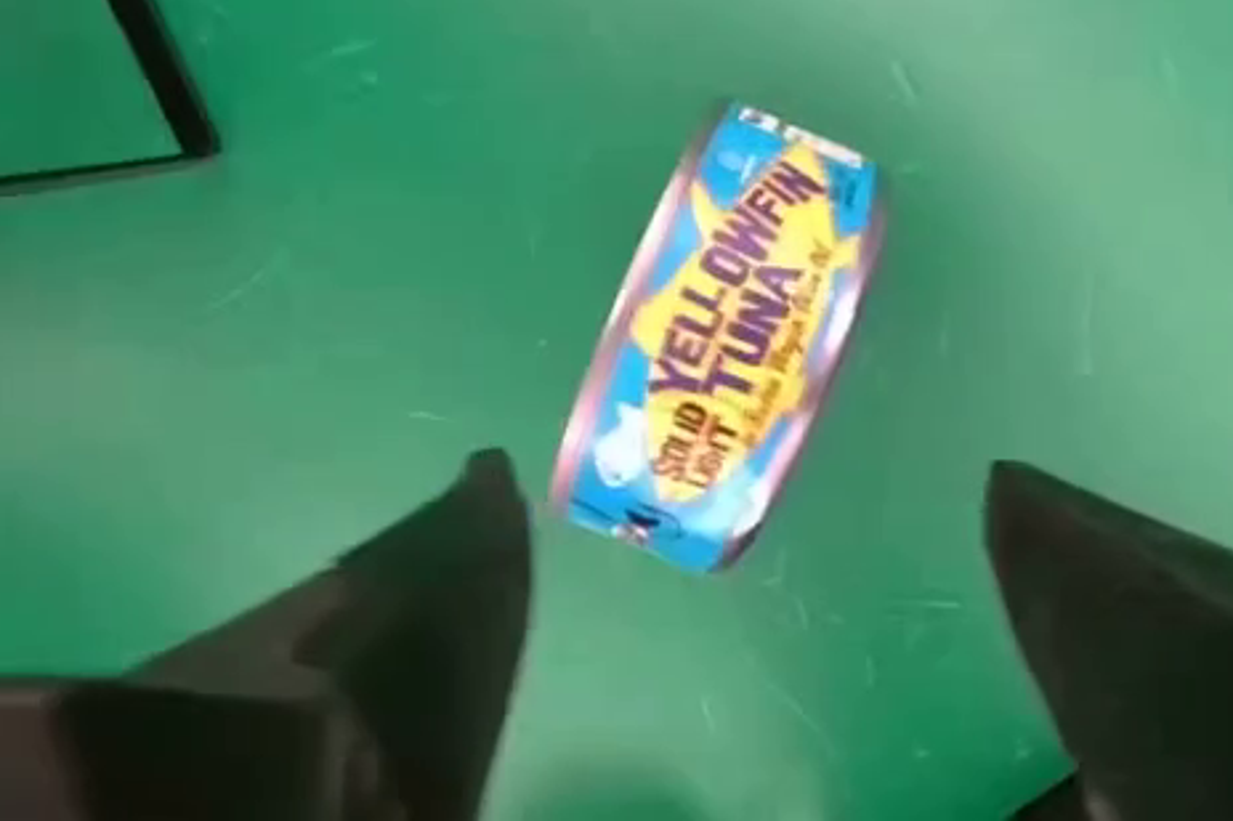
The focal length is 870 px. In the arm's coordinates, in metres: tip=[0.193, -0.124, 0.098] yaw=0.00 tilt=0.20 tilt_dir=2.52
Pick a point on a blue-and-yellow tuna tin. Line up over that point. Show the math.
Blue-and-yellow tuna tin: at (756, 259)
Where the gripper would land: (771, 451)
Error right in the picture ≈ -0.004 m
Error up in the picture ≈ 0.026 m
Picture right, in the arm's axes = (cos(yaw), sin(yaw)) = (cos(0.00), sin(0.00)) = (1.000, 0.000)
Picture up, in the arm's axes = (-sin(yaw), cos(yaw)) = (0.000, 1.000)
Move = error right × picture right + error up × picture up = -0.004 × (1.000, 0.000) + 0.026 × (0.000, 1.000) = (-0.004, 0.026) m
Goal = tip + move = (0.193, -0.124) + (-0.004, 0.026) = (0.189, -0.098) m
Length of the move = √((-0.004)² + 0.026²) = 0.026 m
Lined up before moving (within 0.02 m)? 0.026 ≥ 0.02, so no
